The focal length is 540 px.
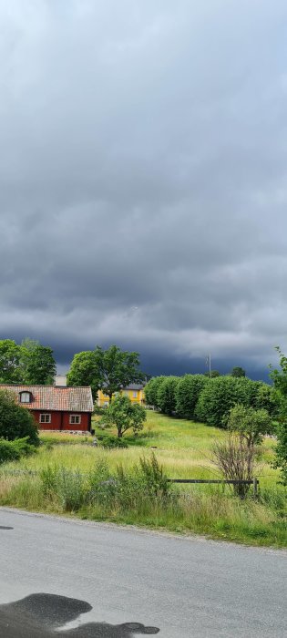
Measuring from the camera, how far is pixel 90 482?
13.5 metres

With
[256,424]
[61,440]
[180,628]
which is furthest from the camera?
[61,440]

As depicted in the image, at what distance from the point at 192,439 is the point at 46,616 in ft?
207

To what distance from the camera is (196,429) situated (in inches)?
3140

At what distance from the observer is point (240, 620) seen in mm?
5422

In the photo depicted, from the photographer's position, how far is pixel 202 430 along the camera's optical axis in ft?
259

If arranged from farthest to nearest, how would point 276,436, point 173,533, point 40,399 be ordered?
point 40,399 > point 276,436 > point 173,533

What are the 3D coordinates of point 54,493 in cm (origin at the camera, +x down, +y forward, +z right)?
(447, 1384, -229)

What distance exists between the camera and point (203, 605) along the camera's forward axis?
5.82 meters

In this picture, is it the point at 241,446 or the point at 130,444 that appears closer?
the point at 241,446

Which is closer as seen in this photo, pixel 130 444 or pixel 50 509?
pixel 50 509

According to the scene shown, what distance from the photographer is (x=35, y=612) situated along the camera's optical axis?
5523 mm

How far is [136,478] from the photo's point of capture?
532 inches

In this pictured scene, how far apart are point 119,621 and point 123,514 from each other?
712 centimetres

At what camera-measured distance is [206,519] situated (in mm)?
11016

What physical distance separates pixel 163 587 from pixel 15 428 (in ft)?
112

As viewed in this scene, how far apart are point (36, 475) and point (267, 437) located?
177 feet

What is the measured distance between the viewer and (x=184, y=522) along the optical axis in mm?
11102

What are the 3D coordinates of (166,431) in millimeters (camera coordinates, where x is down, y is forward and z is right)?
(15800, 75938, 3198)

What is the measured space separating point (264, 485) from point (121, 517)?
10700mm

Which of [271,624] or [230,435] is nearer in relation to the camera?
[271,624]

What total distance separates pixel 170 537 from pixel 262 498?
423 centimetres

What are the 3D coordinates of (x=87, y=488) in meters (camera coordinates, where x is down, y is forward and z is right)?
(4.21, 13.48, -1.39)
